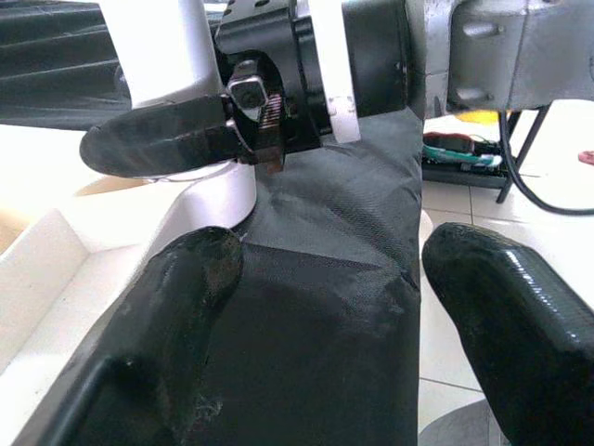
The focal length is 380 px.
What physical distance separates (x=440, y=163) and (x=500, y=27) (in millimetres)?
880

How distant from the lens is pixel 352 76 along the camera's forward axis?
0.121 m

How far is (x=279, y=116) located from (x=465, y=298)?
0.087 metres

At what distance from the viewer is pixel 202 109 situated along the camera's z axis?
126 mm

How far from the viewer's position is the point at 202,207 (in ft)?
0.549

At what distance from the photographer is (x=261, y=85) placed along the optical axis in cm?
12.3

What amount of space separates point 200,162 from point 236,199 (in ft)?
0.153

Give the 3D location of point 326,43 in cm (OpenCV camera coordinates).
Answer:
(0.8, -5.6, 11.7)

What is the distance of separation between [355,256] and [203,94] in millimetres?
93

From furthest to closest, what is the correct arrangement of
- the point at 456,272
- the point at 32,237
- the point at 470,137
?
the point at 470,137, the point at 32,237, the point at 456,272

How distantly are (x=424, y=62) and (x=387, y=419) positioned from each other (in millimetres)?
112

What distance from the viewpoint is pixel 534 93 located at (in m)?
0.101

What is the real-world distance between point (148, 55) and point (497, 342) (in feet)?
0.456

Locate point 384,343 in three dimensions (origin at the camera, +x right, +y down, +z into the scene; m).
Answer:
(0.031, 0.044, 0.142)

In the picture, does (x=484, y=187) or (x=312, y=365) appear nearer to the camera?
(x=312, y=365)

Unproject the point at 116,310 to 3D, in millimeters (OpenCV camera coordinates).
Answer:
(-31, 14, 64)

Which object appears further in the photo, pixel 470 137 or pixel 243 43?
pixel 470 137

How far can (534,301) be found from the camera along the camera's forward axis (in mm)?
63

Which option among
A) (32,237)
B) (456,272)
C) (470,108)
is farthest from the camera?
(32,237)

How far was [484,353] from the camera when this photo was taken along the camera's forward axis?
72 millimetres

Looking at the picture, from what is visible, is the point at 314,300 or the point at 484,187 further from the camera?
the point at 484,187

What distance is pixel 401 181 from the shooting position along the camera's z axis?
0.208 m

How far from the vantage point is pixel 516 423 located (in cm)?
6.6
